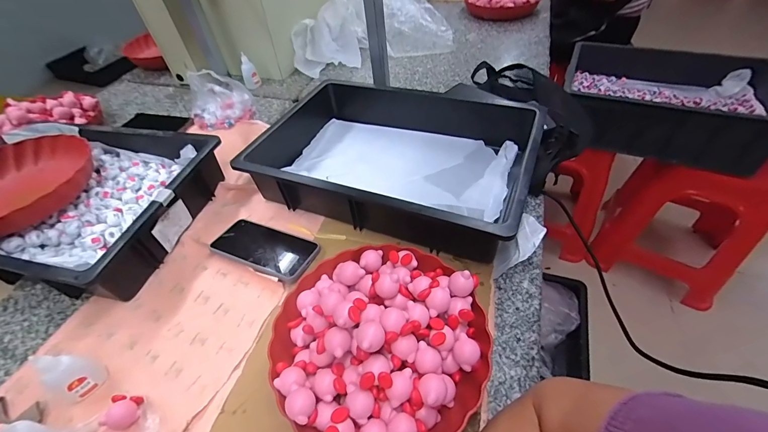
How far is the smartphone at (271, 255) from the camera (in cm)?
53.5
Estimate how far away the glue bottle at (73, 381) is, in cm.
39.5
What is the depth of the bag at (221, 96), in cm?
82.2
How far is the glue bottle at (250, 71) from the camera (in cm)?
89.6
